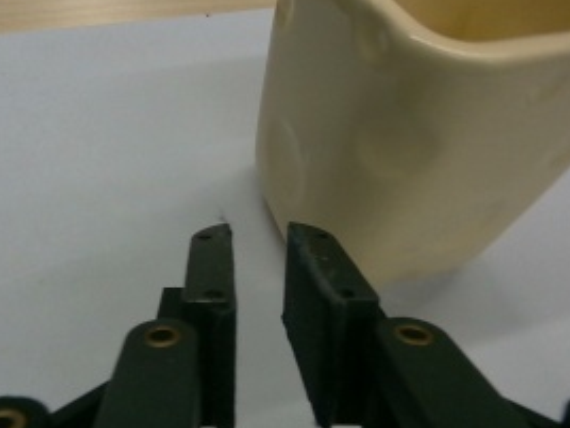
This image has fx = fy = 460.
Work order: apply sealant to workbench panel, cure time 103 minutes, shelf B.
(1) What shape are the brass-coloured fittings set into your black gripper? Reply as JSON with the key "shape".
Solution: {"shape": "round"}
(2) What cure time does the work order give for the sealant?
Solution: The work order gives a cure time of 103 minutes.
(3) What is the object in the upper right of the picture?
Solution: It is a glossy cream-coloured container that looks like a ceramic cup.
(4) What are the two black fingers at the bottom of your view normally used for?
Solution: Gripping and holding objects
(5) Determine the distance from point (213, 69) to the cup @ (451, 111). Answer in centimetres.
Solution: 18
